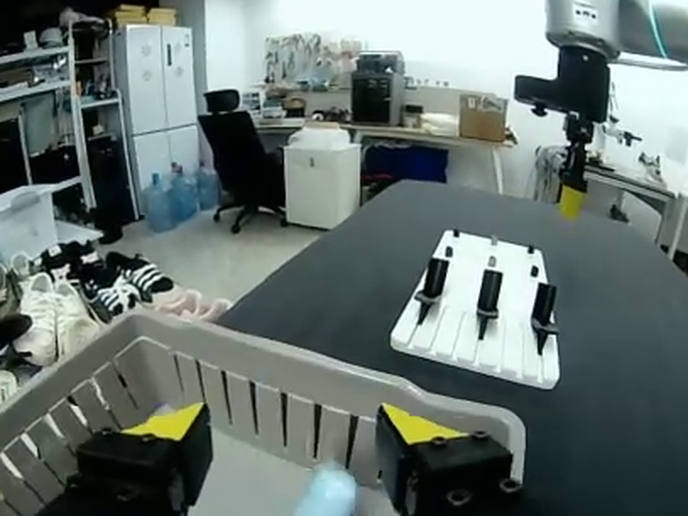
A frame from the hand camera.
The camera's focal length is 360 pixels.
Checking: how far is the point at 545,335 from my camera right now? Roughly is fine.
28 centimetres or so.
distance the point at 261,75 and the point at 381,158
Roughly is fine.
roughly 180 centimetres
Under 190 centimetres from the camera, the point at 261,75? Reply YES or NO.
NO
